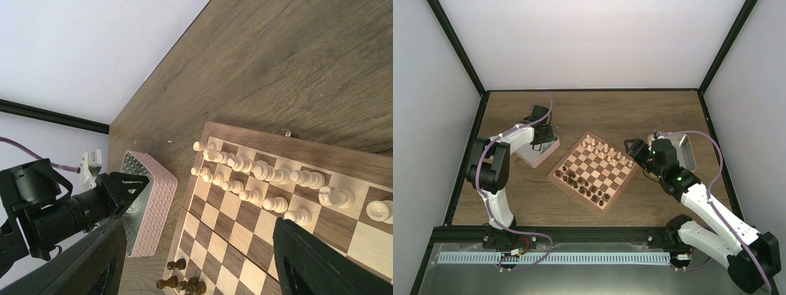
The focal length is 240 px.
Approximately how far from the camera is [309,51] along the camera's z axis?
0.287 metres

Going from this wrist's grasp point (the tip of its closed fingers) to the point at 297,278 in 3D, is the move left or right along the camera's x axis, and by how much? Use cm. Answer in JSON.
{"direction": "right", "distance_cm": 3.2}

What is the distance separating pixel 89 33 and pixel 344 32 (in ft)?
1.747

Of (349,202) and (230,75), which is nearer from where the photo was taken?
(349,202)

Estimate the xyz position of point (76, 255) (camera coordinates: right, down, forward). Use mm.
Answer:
(-32, 29, 63)

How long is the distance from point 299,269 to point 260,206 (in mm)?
207

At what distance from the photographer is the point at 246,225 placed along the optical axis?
28.3 cm

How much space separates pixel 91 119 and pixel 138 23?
17.64 inches

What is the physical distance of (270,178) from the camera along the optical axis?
0.774 ft

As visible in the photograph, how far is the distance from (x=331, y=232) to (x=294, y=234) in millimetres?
168

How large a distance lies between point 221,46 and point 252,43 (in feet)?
0.244

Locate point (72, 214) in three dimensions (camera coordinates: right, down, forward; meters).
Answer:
(-0.180, 0.098, 0.349)

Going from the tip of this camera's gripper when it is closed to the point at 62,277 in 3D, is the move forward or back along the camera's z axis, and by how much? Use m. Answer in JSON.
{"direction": "back", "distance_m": 0.040}

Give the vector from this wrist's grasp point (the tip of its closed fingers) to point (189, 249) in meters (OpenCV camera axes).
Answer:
(-0.010, 0.118, 0.261)

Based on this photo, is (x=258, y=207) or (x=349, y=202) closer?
(x=349, y=202)

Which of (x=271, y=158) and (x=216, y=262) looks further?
(x=216, y=262)

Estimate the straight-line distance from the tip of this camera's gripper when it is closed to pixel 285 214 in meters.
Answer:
0.151

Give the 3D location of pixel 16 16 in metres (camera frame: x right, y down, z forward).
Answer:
(-0.384, -0.280, 0.510)

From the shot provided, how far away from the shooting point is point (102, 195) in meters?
0.395

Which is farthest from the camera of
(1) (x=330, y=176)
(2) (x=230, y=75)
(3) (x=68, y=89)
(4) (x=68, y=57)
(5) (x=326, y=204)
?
(3) (x=68, y=89)

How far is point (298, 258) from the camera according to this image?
73 mm

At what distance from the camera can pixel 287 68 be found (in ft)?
1.013

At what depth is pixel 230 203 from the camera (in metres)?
0.308

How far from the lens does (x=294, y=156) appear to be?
0.825 feet

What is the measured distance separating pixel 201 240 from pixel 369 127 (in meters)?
0.246

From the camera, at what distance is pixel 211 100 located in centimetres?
42.3

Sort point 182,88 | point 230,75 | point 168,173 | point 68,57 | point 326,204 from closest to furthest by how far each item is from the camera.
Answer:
point 326,204, point 230,75, point 168,173, point 182,88, point 68,57
